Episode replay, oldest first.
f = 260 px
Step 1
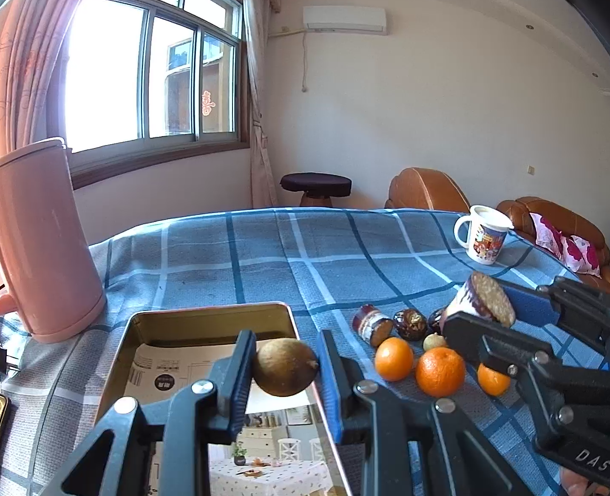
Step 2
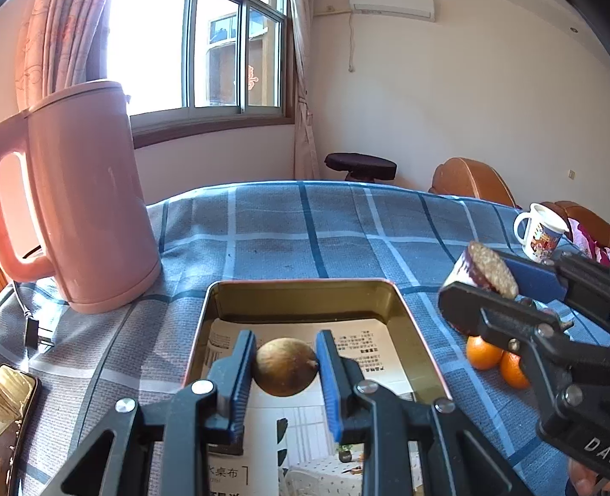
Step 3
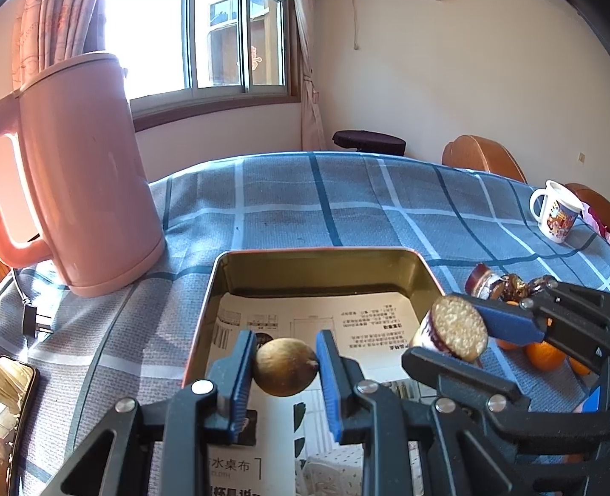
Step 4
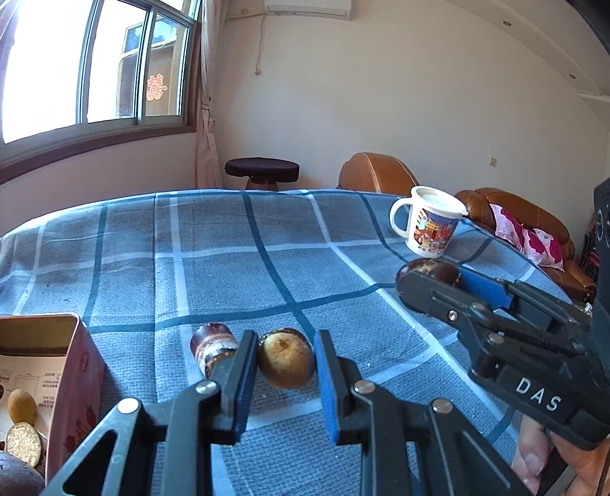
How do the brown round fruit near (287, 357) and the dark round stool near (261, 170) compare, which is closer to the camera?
the brown round fruit
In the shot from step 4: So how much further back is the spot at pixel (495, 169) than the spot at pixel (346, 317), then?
193.7 centimeters
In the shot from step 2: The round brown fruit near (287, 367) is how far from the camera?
9.2 centimeters
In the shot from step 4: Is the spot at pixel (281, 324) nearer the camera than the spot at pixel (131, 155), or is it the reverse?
the spot at pixel (281, 324)
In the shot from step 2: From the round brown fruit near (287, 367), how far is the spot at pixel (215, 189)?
32.9 centimeters
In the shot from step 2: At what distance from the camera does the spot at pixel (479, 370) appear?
17.4 centimeters
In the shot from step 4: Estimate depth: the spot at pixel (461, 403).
15.6 centimeters
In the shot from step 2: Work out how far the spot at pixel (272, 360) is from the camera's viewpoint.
9.4 centimeters
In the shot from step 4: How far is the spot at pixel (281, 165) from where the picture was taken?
199.1 centimeters
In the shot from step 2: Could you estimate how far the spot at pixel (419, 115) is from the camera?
202.0 centimeters
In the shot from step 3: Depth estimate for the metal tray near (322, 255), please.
19.0 centimeters
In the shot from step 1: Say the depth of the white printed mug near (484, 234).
41.8 centimeters
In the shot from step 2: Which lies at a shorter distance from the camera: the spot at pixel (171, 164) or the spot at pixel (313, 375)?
the spot at pixel (313, 375)
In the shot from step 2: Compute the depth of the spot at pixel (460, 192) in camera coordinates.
134.3 centimeters
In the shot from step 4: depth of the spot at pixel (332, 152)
231.5 centimeters
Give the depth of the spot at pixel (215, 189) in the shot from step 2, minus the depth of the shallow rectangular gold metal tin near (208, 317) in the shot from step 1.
14.7 centimeters
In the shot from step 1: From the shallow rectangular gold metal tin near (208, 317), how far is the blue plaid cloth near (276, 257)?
16.5 centimeters
